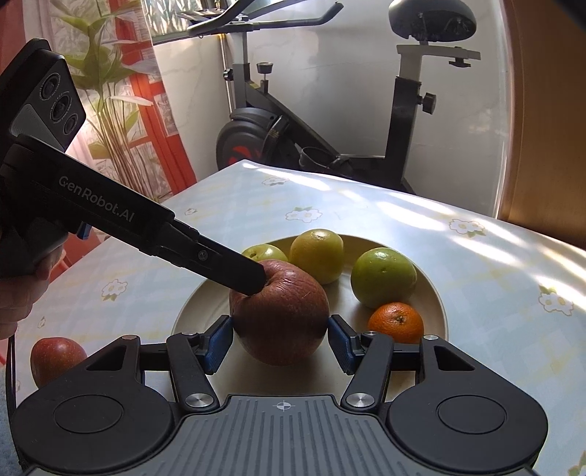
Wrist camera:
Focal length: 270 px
* **lens-to-spot at (389,86) distance:** 30.4 inches
* **lens-to-spot at (287,380) distance:** 6.8 inches
* **lens-to-spot at (56,317) distance:** 11.2 inches
